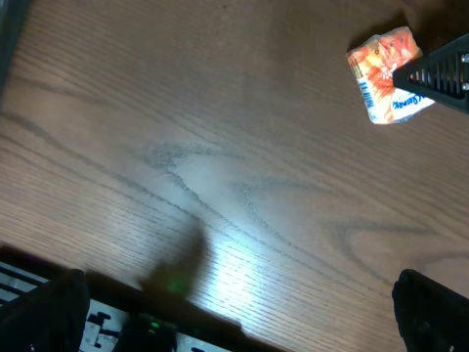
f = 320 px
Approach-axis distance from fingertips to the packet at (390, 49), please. 0.227 m
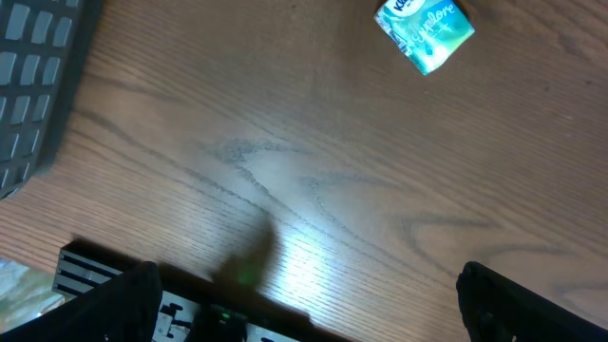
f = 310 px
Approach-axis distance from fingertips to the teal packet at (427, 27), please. 0.226 m
